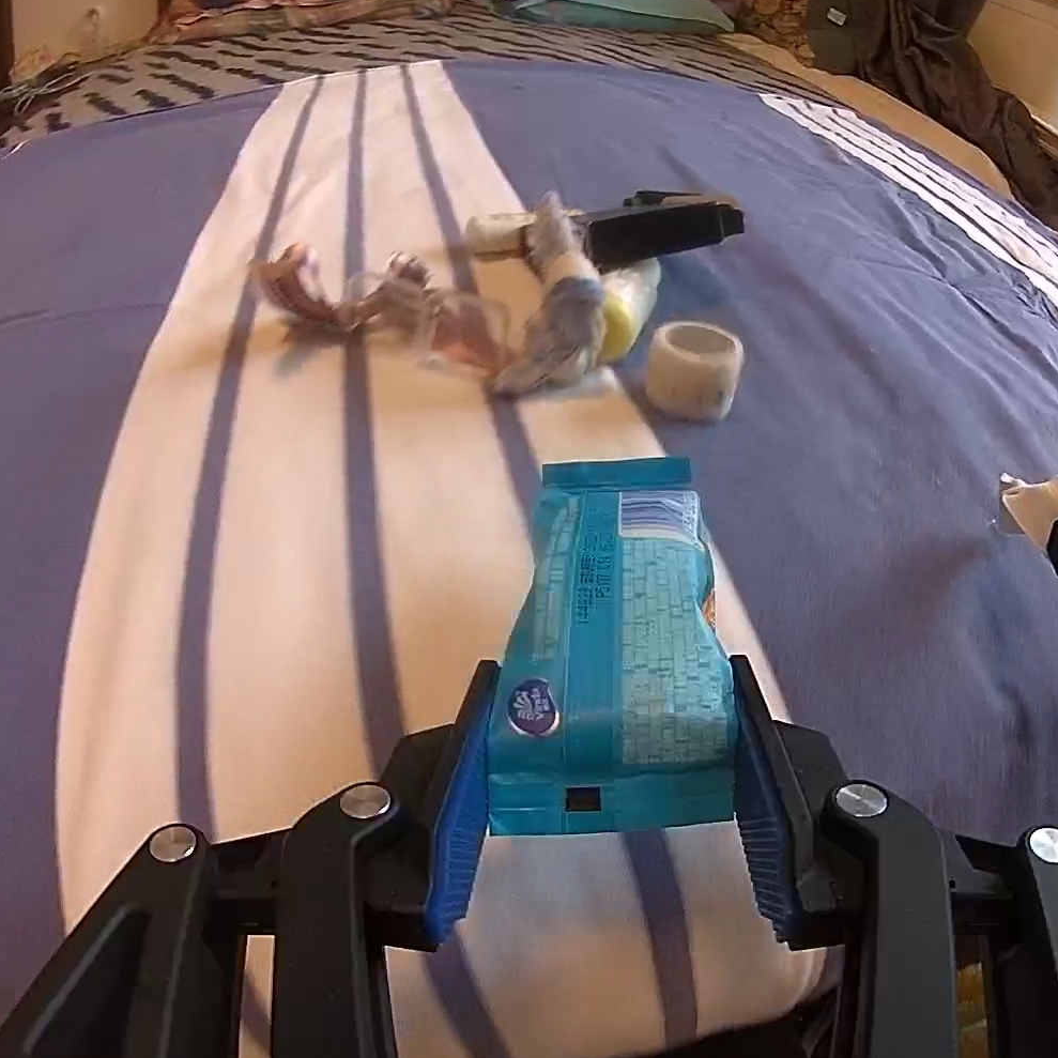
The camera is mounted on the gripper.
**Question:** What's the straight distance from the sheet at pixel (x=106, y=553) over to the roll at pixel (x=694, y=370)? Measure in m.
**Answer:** 0.210 m

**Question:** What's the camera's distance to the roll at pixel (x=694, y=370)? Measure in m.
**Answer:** 0.227 m

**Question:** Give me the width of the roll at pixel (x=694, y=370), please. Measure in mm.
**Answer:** 33 mm

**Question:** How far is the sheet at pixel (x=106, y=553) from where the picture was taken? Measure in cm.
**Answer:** 16.4 cm

